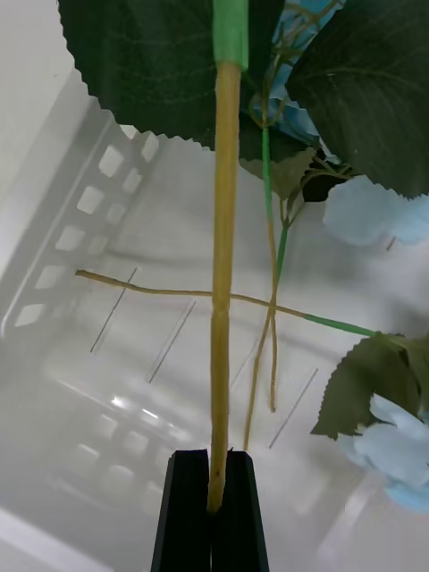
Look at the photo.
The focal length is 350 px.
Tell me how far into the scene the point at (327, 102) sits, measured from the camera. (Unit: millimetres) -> 149 millimetres.
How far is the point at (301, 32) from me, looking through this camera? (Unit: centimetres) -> 16.2 centimetres.
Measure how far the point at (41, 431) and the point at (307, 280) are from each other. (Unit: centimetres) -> 20.8 centimetres.
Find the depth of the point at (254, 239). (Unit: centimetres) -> 26.6 centimetres.
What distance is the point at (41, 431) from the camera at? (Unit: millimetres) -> 216 millimetres.
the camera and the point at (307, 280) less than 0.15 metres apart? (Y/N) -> N.
